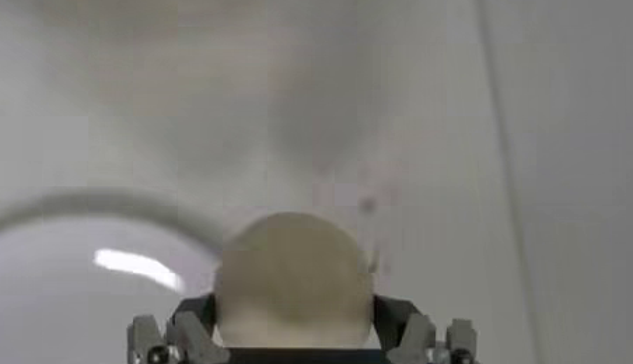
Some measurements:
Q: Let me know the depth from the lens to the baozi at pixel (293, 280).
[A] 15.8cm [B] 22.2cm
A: B
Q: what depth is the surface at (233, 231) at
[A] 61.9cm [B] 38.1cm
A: B
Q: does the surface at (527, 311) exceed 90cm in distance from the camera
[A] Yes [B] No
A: B
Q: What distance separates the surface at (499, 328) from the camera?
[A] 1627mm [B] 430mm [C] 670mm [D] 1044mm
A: B
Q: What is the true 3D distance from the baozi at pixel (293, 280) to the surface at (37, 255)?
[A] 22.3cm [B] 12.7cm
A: A
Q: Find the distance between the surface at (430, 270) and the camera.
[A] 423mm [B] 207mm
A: A
